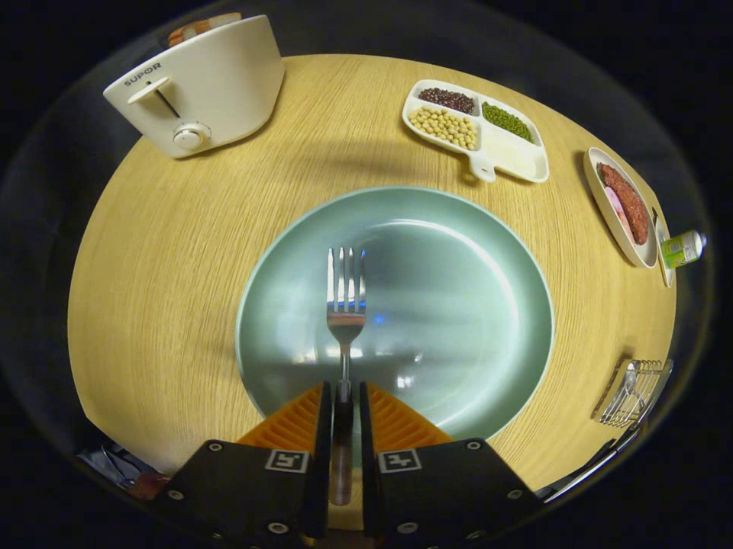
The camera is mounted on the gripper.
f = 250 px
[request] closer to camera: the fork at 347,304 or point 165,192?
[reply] Going with the fork at 347,304.
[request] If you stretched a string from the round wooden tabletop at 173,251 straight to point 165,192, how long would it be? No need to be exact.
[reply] About 9 cm, straight-line.
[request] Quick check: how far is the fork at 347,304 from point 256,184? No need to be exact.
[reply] Just about 15 cm.
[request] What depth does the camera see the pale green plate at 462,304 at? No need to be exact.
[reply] That's 17 cm.
